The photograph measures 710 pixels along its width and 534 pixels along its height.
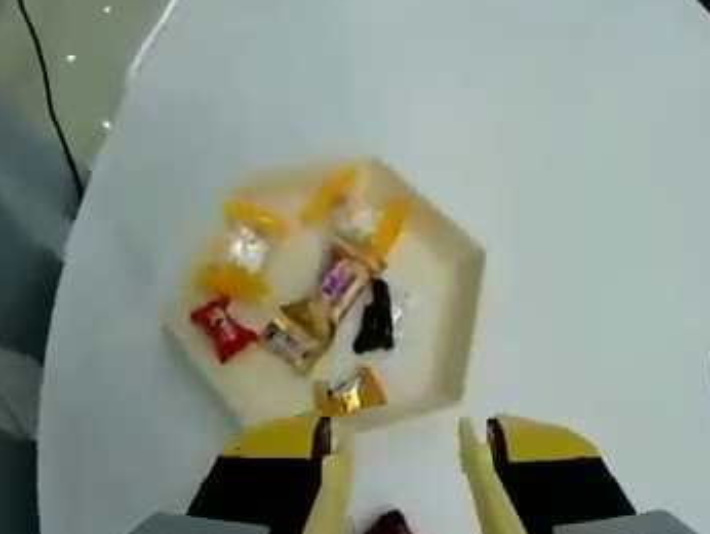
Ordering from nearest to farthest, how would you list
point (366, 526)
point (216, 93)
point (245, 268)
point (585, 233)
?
point (366, 526) < point (245, 268) < point (585, 233) < point (216, 93)

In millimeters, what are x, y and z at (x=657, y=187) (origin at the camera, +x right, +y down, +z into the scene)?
(333, -83, 390)

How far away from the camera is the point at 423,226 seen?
32.1 cm

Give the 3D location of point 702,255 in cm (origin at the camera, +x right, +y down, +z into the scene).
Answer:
(36.7, -0.3, 35.4)

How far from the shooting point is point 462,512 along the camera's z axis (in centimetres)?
24.9

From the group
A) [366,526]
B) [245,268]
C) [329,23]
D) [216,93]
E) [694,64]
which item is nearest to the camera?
[366,526]

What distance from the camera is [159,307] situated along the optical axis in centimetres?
29.9

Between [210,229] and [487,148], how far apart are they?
0.261 m

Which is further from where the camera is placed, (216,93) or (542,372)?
(216,93)

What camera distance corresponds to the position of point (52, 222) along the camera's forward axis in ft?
1.058

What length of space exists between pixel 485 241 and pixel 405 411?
0.158 metres

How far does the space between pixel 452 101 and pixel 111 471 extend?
17.63 inches

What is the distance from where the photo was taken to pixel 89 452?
0.246 m

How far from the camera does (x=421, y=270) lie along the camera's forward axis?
1.042 feet

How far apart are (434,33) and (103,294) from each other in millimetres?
456

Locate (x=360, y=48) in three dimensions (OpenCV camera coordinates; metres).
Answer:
(0.000, -0.244, 0.443)

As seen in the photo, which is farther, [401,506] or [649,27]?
[649,27]

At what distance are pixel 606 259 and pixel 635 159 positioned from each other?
160 mm

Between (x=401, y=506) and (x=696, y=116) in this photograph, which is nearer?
(x=401, y=506)

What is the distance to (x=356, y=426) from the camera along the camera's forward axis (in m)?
0.259

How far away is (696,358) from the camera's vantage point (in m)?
0.302

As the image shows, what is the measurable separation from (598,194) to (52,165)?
0.521 m

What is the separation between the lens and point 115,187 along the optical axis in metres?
0.342
